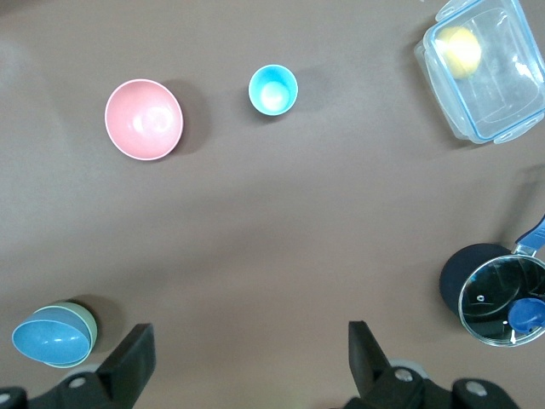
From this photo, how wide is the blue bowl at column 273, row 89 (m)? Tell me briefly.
The real-world width of the blue bowl at column 273, row 89 is close to 0.081 m.
